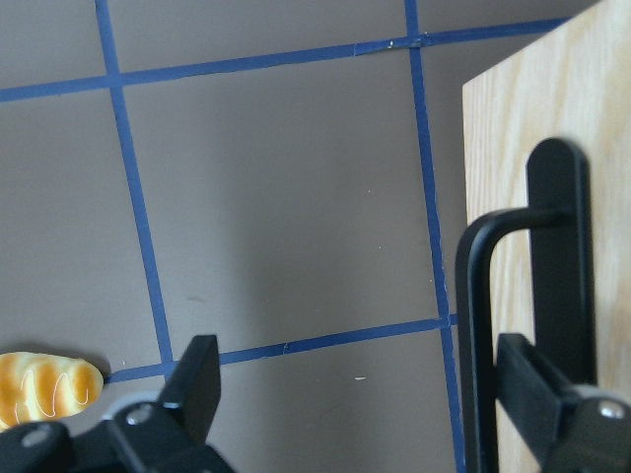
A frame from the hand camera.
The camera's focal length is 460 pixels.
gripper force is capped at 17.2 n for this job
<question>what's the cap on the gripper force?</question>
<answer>the gripper force is capped at 17.2 n.</answer>
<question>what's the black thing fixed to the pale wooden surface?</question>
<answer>it's a bar-shaped handle.</answer>
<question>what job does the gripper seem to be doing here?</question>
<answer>reaching for or gripping a handle</answer>
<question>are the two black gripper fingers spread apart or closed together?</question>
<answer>spread apart</answer>
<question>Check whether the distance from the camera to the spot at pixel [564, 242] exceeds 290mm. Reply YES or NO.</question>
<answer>NO</answer>
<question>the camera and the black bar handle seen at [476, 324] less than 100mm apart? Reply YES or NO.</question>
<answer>NO</answer>
